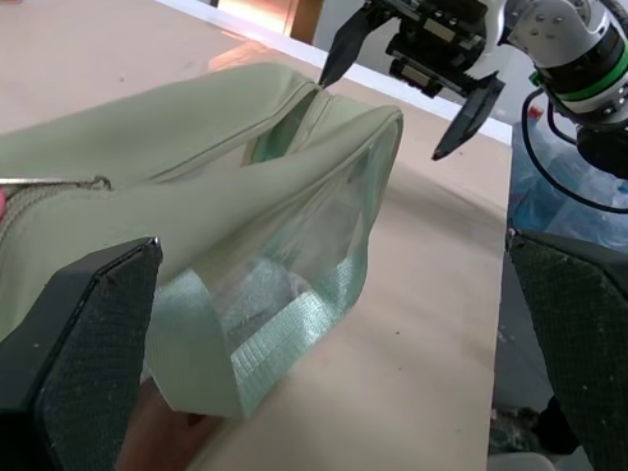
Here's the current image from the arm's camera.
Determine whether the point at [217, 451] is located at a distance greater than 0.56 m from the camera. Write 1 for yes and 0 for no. 0
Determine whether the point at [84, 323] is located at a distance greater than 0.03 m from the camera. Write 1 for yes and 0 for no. 1
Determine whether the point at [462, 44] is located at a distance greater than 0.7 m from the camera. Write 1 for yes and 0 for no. 0
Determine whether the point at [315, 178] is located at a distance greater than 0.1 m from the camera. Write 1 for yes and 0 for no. 1
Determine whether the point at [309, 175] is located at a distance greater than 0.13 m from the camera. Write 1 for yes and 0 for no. 1
